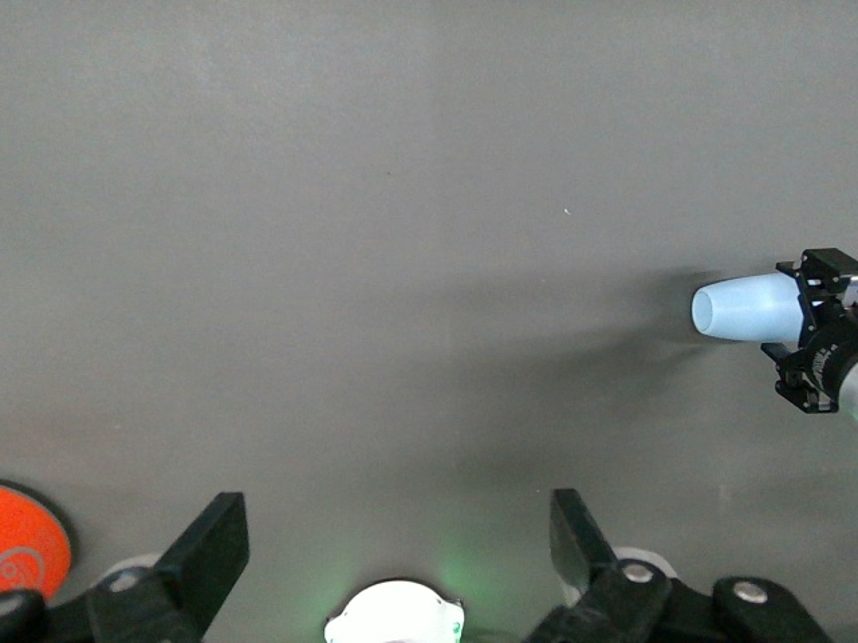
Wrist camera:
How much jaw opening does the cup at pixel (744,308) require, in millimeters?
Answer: 64 mm
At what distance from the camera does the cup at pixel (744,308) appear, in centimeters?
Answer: 49.6 cm
